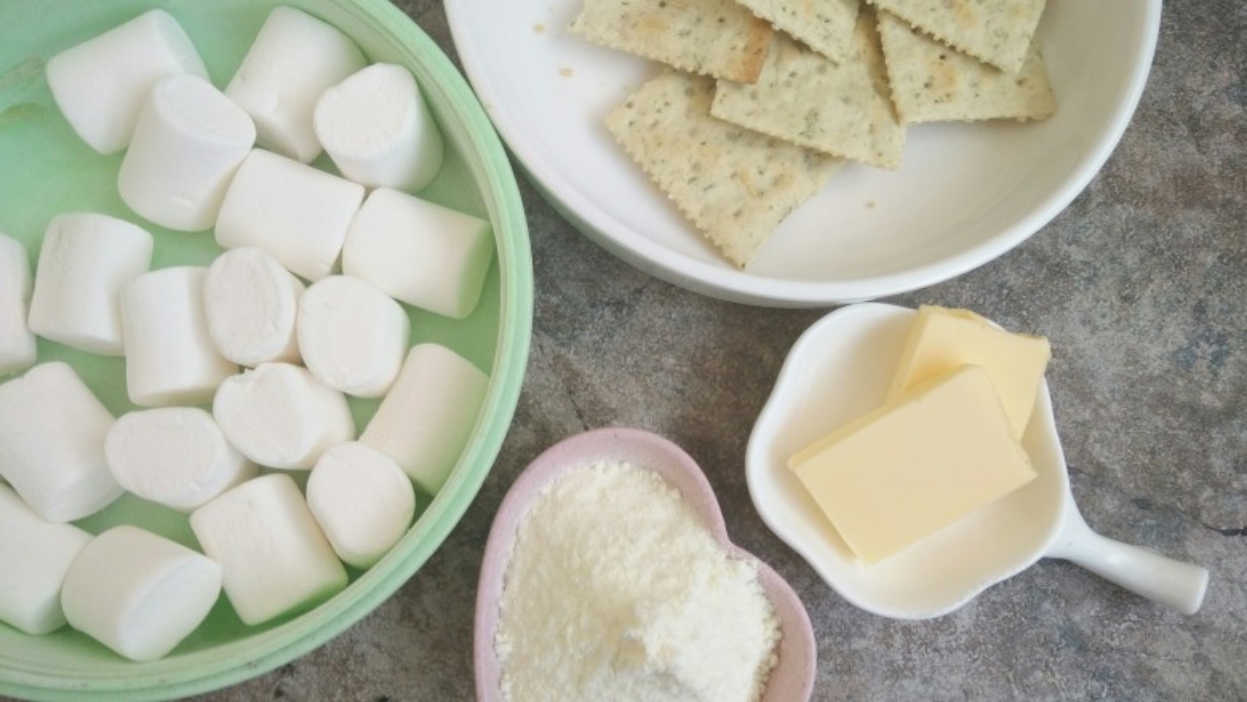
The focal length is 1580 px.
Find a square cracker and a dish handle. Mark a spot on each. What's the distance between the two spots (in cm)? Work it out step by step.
Square cracker: at (715, 163), depth: about 35.2 cm
Dish handle: at (1131, 565), depth: about 35.7 cm
Difference in the image plane: about 13.0 cm
Depth difference = 35.7 - 35.2 = 0.5 cm
Straight-line distance = sqrt(difference in the image plane^2 + depth difference^2) = sqrt(13.0^2 + 0.5^2) = 13.0 cm
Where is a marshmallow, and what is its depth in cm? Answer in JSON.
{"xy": [119, 75], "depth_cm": 33.9}
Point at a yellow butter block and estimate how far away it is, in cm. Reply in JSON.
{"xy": [916, 462], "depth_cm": 34.1}
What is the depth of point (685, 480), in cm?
34.4
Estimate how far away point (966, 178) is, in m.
0.362
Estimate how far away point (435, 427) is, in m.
0.331
